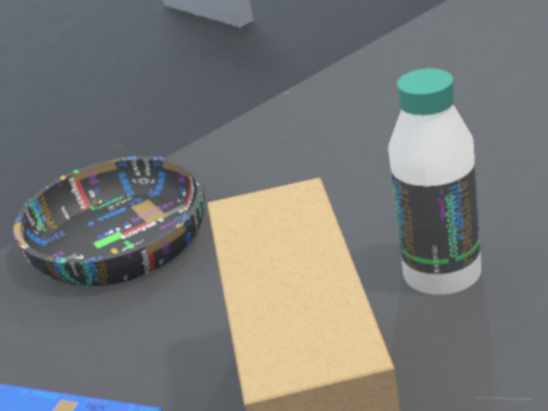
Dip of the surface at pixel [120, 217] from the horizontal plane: 0°
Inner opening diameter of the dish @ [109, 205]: 5 inches
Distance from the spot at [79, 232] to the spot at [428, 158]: 11 inches
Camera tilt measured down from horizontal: 32°
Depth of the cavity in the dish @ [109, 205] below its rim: 1 inch
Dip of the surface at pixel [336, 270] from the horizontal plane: 0°
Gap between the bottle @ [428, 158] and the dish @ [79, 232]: 6 inches
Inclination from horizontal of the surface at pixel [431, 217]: 90°
